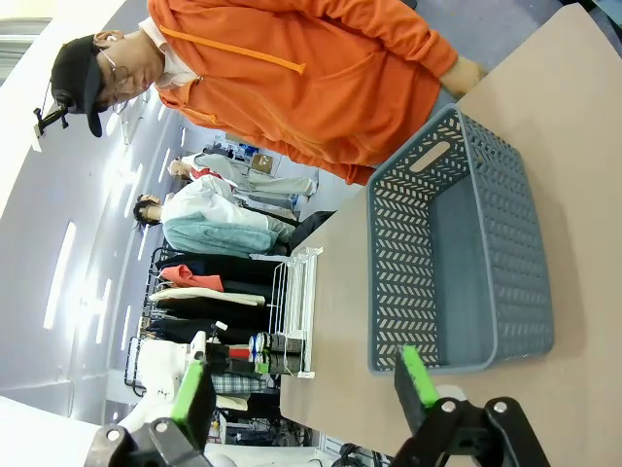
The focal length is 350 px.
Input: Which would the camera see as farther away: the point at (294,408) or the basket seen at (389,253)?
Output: The point at (294,408)
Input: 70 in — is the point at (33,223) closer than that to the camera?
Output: No
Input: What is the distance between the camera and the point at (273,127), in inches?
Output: About 27 in
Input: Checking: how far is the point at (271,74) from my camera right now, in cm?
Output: About 57 cm
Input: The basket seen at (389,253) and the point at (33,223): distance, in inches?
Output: About 124 in
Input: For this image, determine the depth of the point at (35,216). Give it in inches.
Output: About 94 in
